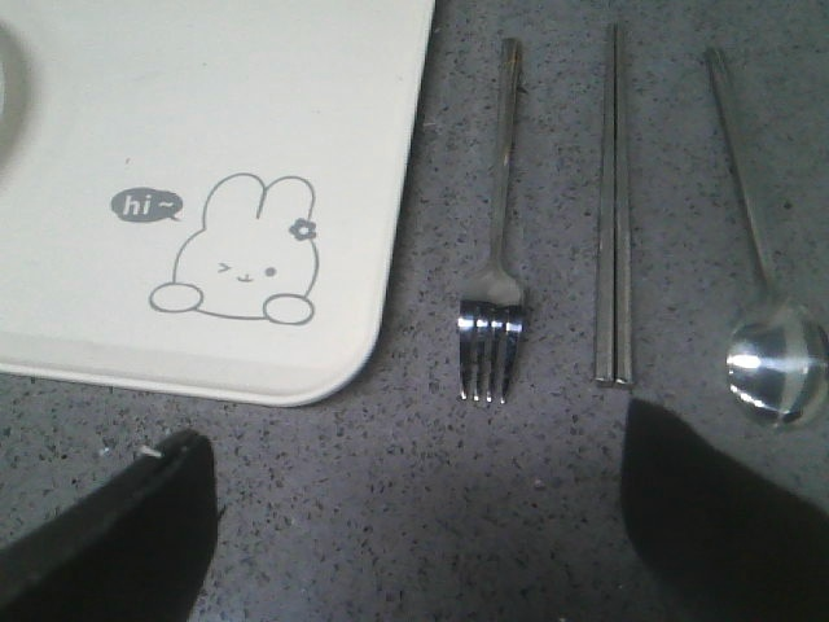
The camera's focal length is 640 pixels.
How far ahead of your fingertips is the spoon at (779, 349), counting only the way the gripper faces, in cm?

Approximately 12.3 cm

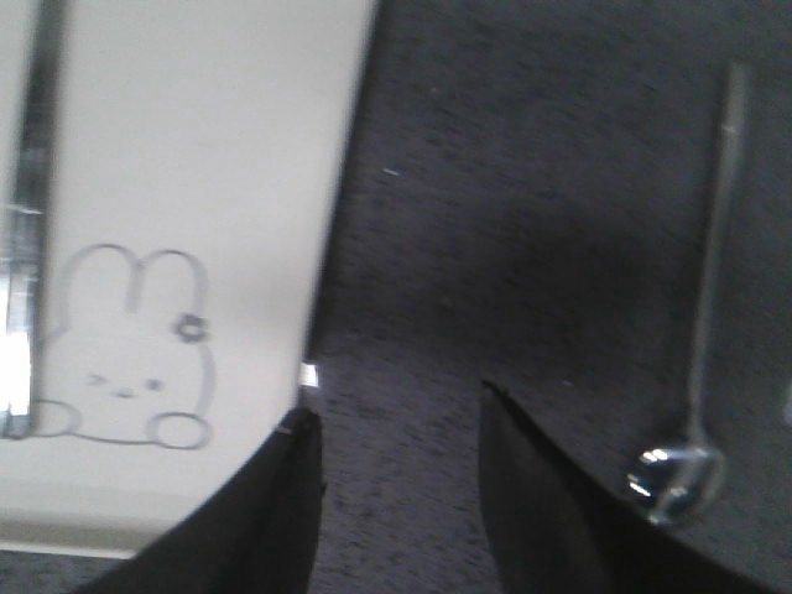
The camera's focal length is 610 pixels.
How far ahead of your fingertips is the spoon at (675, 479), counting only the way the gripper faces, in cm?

Approximately 10.0 cm

